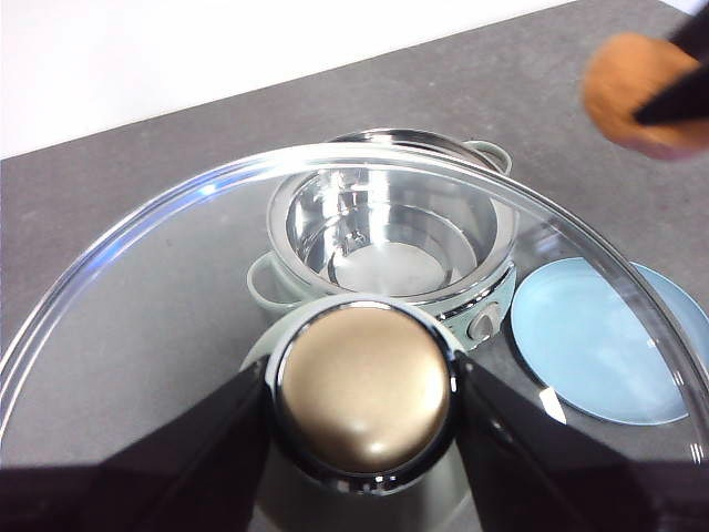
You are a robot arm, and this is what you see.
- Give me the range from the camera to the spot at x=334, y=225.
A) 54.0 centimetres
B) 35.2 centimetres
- A)
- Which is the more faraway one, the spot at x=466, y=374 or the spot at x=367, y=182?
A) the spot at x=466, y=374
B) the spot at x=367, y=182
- B)
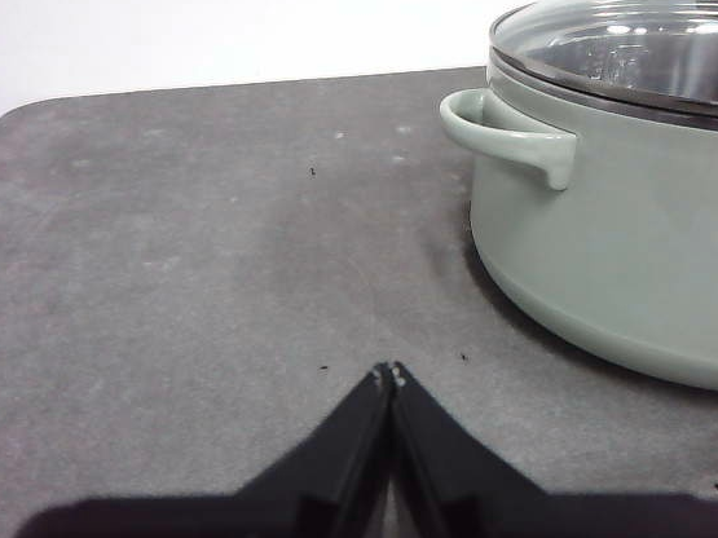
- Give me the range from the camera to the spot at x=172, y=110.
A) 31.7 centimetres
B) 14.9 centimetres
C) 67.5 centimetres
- C)
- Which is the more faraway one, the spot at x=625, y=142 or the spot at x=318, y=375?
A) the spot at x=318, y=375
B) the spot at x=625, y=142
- A)
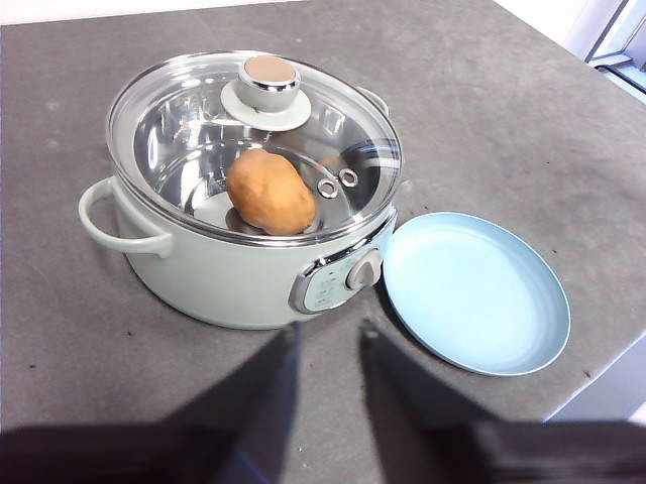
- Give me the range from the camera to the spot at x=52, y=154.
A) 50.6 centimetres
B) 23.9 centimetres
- A)
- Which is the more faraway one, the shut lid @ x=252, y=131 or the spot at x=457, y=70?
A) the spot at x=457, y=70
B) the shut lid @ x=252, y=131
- A)
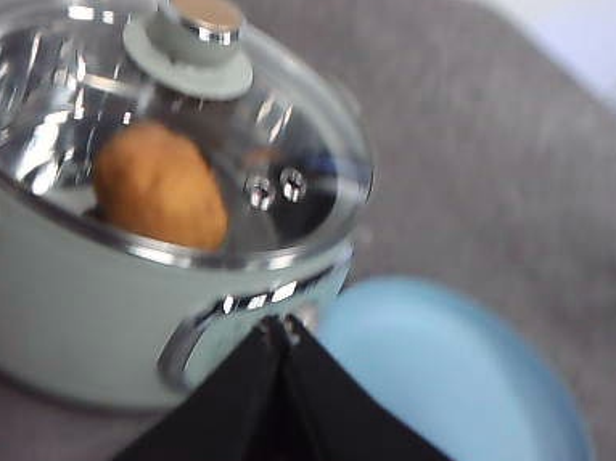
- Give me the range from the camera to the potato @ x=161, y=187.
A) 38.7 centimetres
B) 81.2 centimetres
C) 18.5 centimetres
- A)
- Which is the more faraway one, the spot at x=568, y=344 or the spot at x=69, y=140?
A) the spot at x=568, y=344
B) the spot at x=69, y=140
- A)
